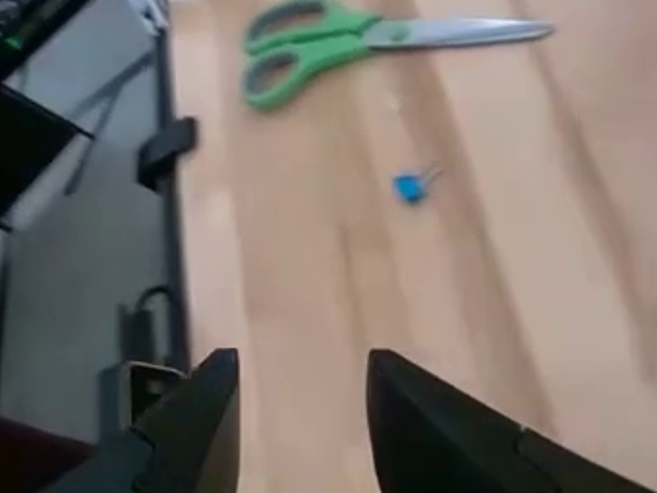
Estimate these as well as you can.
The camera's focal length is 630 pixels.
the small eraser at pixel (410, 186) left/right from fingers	Right by 72 mm.
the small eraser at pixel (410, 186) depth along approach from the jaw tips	203 mm.
